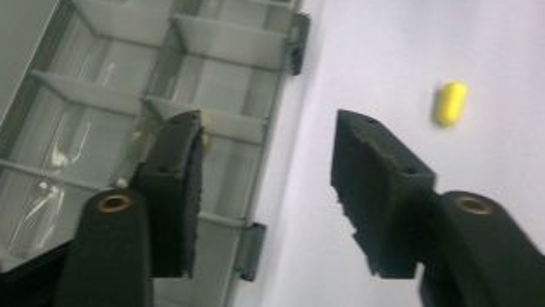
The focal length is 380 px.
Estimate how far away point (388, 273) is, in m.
0.079
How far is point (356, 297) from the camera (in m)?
0.195
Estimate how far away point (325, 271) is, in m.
0.199
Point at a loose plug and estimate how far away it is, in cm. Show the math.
Position in the image: (451, 102)
Opposite edges: (442, 124), (457, 81)
Apparent size = √((457 - 442)² + (124 - 81)²) = 46 px
Physical size ≈ 2.6 cm
Depth = focal length × physical size / apparent size = 380 × 2.6 / 46 = 21.5 cm
